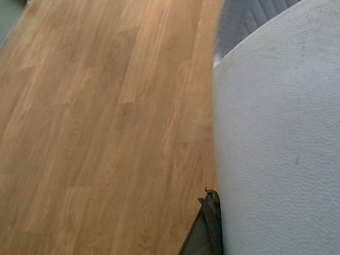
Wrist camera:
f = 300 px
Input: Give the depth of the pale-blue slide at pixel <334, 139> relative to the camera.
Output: 5.8 cm
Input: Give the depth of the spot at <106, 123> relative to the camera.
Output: 86.3 cm
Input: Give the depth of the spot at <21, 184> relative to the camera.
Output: 95.4 cm
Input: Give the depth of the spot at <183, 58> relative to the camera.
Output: 80.2 cm
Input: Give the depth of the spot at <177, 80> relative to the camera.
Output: 77.9 cm
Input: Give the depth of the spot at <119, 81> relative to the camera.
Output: 91.3 cm
